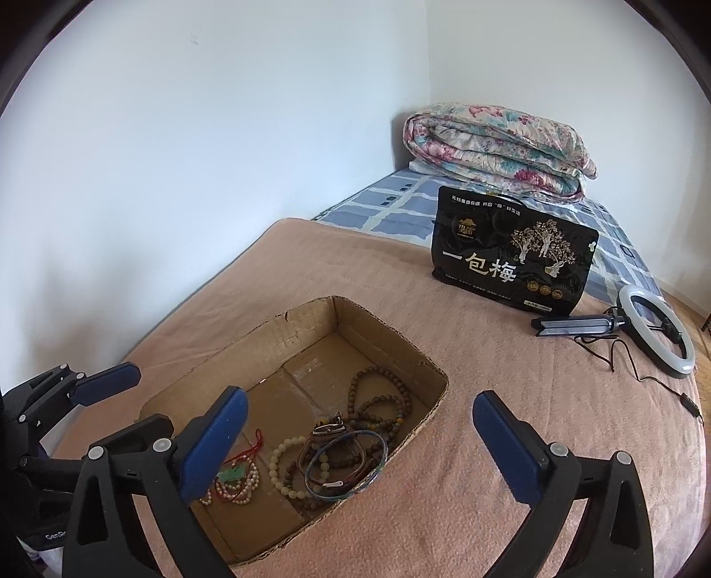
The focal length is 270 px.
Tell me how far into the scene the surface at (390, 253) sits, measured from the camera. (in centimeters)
47.6 centimeters
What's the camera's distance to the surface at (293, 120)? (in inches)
19.2 inches
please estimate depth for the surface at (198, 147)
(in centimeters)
33.6 centimeters
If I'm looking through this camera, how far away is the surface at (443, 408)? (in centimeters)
26.1 centimeters
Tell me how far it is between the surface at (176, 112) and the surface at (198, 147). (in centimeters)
8.0 centimeters
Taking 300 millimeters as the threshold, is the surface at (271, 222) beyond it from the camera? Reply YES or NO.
YES
